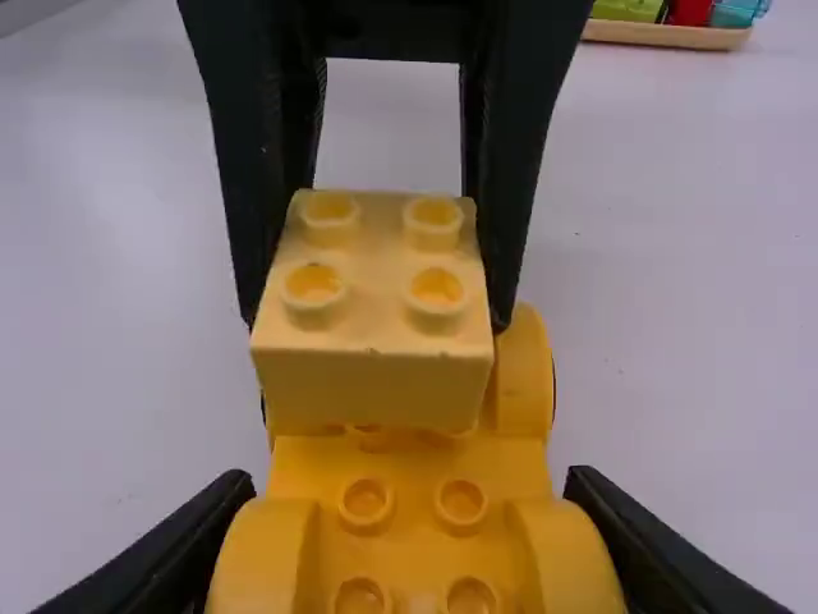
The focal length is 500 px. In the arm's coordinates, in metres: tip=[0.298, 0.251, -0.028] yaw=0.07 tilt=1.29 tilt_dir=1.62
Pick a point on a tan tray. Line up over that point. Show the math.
Tan tray: pixel (601, 31)
Where the gripper would land: (414, 496)
Offset right in the picture ≈ 0.133 m
Offset up in the picture ≈ 0.346 m
Picture right, in the arm's axes = (cos(yaw), sin(yaw)) = (cos(0.07), sin(0.07)) = (0.998, 0.070)
Picture up, in the arm's axes = (-sin(yaw), cos(yaw)) = (-0.070, 0.998)
Move = offset right * picture right + offset up * picture up = 0.133 * (0.998, 0.070) + 0.346 * (-0.070, 0.998) = (0.109, 0.355) m
New position = tip + move = (0.298, 0.251) + (0.109, 0.355) = (0.407, 0.606) m
Distance to move = sqrt(0.109^2 + 0.355^2) = 0.371 m
Lined up already (within 0.02 m)? 0.371 >= 0.02, so no
